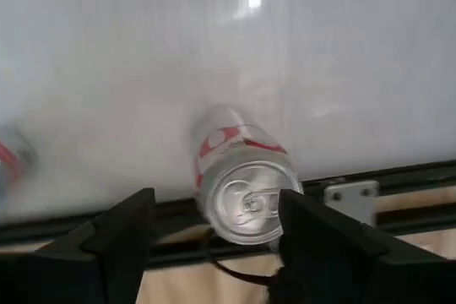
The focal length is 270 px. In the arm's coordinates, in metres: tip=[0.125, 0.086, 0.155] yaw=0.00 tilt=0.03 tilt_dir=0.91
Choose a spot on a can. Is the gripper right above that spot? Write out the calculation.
Can: at (243, 170)
Where the gripper would land: (203, 140)
Gap right in the picture ≈ 0.021 m
Gap up in the picture ≈ -0.006 m
Picture right, in the arm's axes = (cos(yaw), sin(yaw)) = (cos(0.00), sin(0.00)) = (1.000, 0.000)
Picture up, in the arm's axes = (-sin(yaw), cos(yaw)) = (0.000, 1.000)
Move = gap right × picture right + gap up × picture up = 0.021 × (1.000, 0.000) + (-0.006) × (0.000, 1.000) = (0.021, -0.006) m
New position = tip + move = (0.125, 0.086) + (0.021, -0.006) = (0.146, 0.080) m
Length of the move = √(0.021² + (-0.006)²) = 0.022 m
Lined up (within 0.02 m)? 0.022 ≥ 0.02, so no
